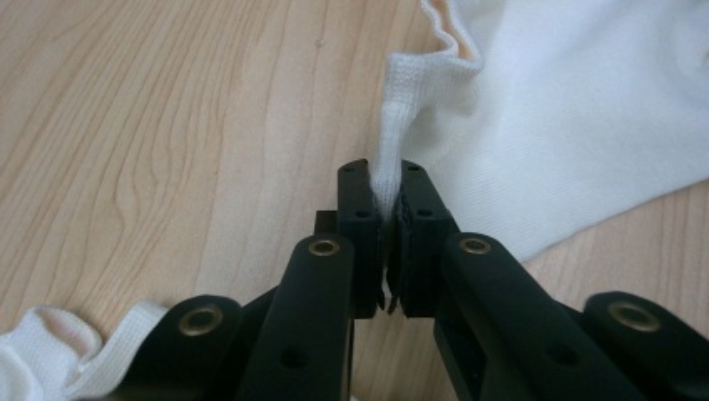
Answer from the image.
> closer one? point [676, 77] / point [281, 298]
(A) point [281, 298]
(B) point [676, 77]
(A) point [281, 298]
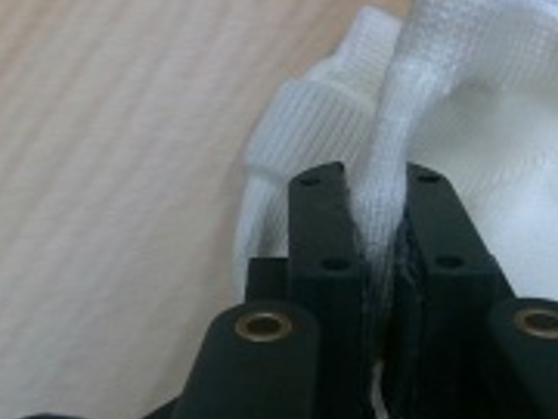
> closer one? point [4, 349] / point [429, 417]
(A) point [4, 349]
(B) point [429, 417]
(B) point [429, 417]
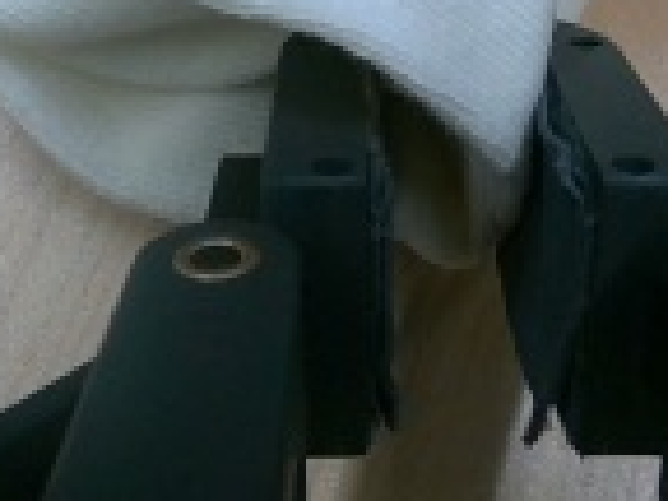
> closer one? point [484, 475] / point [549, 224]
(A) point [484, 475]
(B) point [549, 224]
(B) point [549, 224]
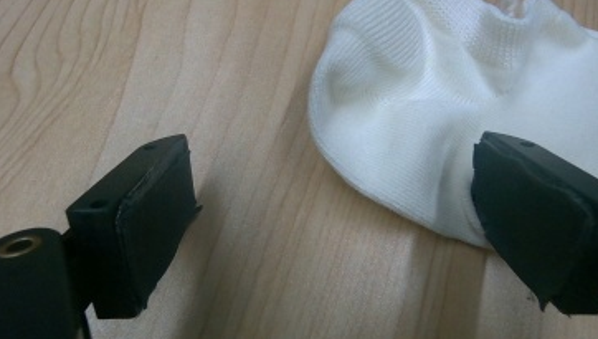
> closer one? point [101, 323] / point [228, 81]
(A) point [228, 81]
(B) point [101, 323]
(B) point [101, 323]
